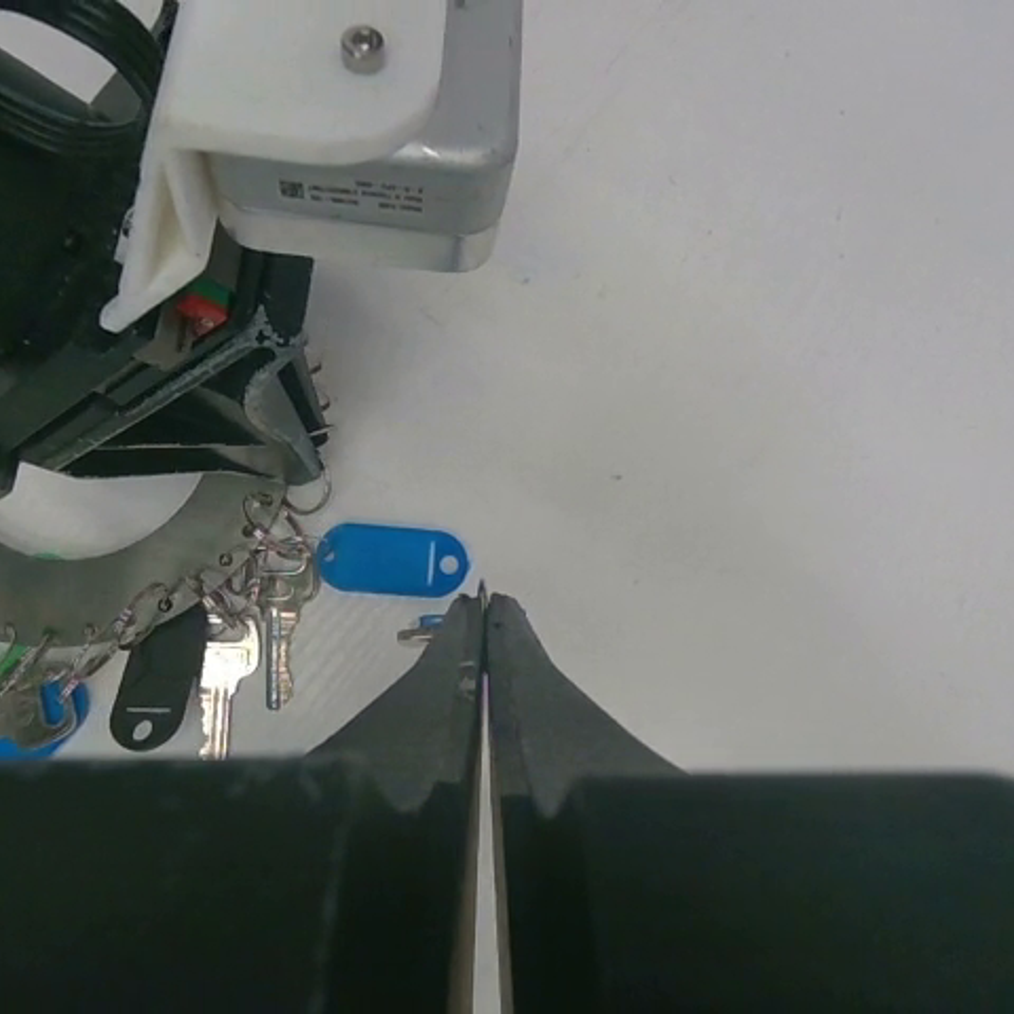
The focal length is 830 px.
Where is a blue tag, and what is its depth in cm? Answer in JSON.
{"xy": [360, 558], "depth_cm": 26.5}
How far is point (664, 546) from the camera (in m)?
0.277
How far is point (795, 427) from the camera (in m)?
0.291
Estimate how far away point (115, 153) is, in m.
0.152
